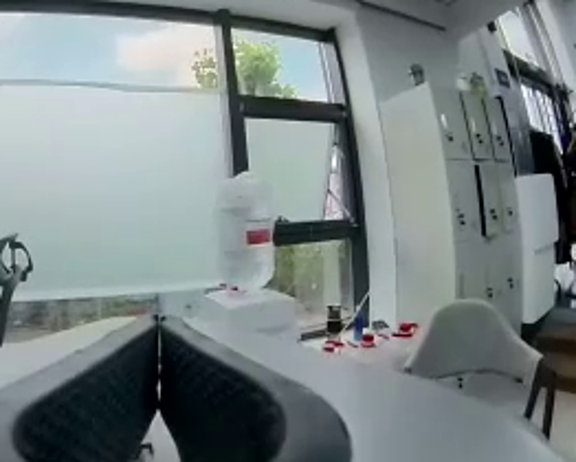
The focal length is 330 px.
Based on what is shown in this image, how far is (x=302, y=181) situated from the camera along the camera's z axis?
7.745 feet

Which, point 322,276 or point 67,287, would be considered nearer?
point 67,287

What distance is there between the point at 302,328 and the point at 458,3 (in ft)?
9.949

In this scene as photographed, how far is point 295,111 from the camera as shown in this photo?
7.238 feet

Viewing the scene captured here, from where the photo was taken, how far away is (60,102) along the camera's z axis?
4.711ft

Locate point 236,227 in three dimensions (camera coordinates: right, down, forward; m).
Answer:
(-0.201, -0.010, 1.341)

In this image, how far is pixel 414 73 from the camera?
1.966 metres

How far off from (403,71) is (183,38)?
5.409 feet

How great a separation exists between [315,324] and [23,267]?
188.4cm

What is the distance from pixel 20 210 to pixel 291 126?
1.797m

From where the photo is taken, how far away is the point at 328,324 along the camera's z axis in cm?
212.0

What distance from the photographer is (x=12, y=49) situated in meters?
1.257

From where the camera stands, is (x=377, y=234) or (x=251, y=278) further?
(x=377, y=234)

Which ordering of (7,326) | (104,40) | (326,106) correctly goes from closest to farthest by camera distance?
(7,326) < (104,40) < (326,106)

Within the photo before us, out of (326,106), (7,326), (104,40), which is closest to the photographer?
(7,326)

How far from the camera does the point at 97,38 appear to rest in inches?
60.47

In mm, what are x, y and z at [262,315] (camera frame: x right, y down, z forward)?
(-88, 327, 1329)

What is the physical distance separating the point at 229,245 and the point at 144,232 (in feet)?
2.203

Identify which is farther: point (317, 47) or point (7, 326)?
point (317, 47)

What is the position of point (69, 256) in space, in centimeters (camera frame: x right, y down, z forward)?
(-111.9, 18.2, 151.7)

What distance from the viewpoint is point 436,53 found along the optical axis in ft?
8.848

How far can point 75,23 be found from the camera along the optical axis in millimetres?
1454

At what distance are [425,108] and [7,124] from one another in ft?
7.788
